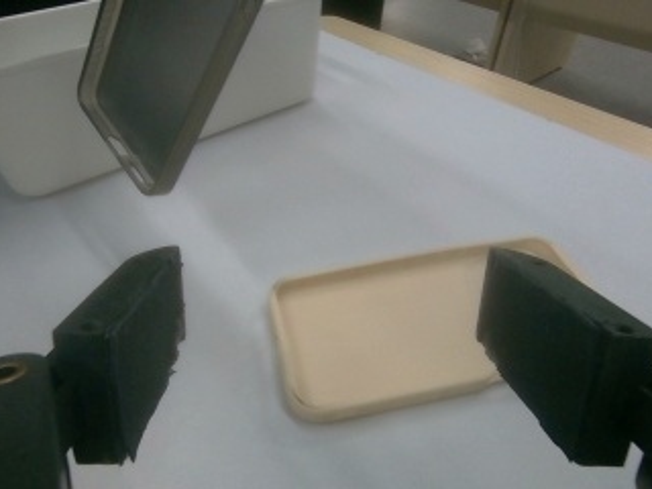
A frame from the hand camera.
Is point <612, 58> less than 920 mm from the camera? no
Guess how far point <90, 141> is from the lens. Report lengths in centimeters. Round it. 30 cm
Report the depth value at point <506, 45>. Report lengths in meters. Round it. 1.69 m
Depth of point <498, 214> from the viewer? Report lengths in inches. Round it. 12 in
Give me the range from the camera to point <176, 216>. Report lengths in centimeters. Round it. 29 cm
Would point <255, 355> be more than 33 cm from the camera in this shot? no
